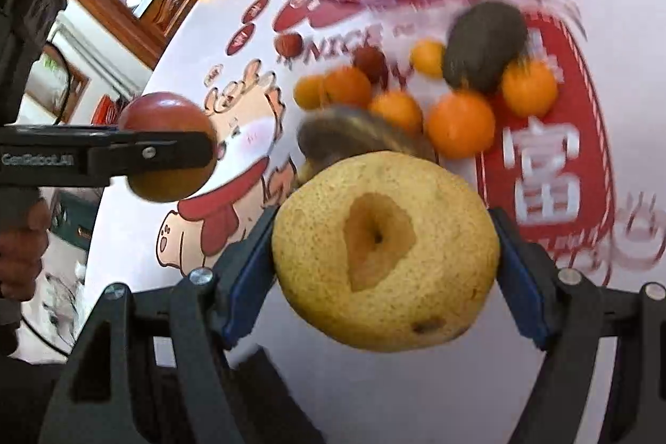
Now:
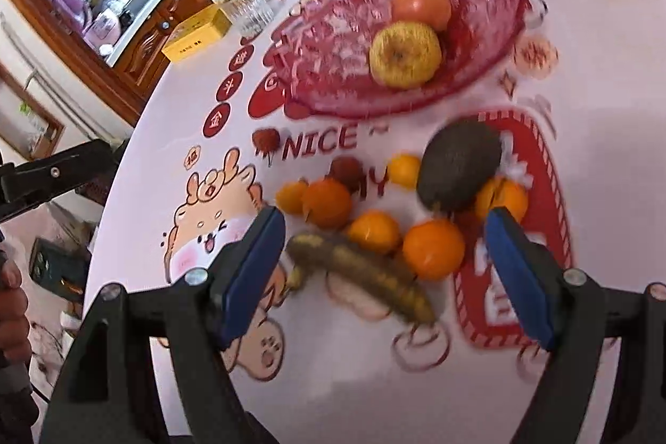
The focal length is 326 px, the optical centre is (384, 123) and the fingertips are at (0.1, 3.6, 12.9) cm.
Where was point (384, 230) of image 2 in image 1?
[405, 109]
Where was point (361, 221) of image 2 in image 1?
[382, 101]
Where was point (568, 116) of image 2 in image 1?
[597, 19]
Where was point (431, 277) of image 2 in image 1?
[454, 154]
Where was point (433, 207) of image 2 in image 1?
[458, 81]
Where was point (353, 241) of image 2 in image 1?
[371, 114]
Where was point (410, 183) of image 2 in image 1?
[435, 71]
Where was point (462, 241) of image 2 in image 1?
[491, 116]
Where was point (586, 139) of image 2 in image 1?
[616, 37]
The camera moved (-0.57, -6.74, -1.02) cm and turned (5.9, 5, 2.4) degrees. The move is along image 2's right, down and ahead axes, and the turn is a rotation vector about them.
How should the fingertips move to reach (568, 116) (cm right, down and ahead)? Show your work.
Match in image 1: (597, 19)
Lens distortion: too large to triangulate
Estimated depth ~ 26.6 cm
Right of the camera ~ 16.9 cm
Down from the camera ~ -0.6 cm
Offset = (right, down, depth) - fingertips = (16.9, -0.6, 26.6) - (0.1, 3.6, 12.9) = (16.8, -4.2, 13.7) cm
Between the fingers? no
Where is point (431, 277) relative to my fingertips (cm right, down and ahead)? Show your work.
Match in image 1: (454, 154)
Lens distortion: too large to triangulate
Estimated depth ~ 21.4 cm
Right of the camera ~ 3.4 cm
Down from the camera ~ 11.1 cm
Offset = (right, down, depth) - fingertips = (3.4, 11.1, 21.4) - (0.1, 3.6, 12.9) = (3.3, 7.5, 8.5) cm
Between the fingers? no
